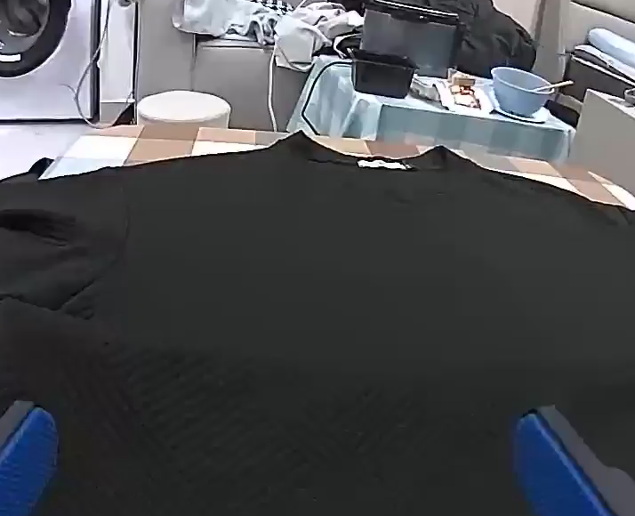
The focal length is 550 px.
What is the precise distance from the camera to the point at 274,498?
0.264 meters

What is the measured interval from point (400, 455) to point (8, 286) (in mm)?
312

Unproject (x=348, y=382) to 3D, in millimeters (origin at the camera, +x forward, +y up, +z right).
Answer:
(342, -79, 20)

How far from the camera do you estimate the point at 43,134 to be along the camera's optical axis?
6.793ft

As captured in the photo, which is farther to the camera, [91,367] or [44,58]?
[44,58]

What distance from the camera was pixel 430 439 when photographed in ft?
1.034

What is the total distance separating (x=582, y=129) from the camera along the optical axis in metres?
1.311

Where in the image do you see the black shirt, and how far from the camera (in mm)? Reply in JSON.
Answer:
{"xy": [343, 312], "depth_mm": 412}

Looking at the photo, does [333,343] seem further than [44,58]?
No

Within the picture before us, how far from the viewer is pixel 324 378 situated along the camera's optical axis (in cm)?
34.2

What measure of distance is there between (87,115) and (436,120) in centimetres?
157.6

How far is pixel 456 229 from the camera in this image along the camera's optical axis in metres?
0.575

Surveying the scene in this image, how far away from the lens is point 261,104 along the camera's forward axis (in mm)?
2054

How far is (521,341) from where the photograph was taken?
0.413 m

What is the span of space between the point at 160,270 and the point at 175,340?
88 millimetres

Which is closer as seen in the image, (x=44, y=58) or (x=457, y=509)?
(x=457, y=509)

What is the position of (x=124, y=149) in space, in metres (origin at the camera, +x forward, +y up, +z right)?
(0.690, 0.145, -0.256)

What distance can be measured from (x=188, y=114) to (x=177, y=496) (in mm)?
1711
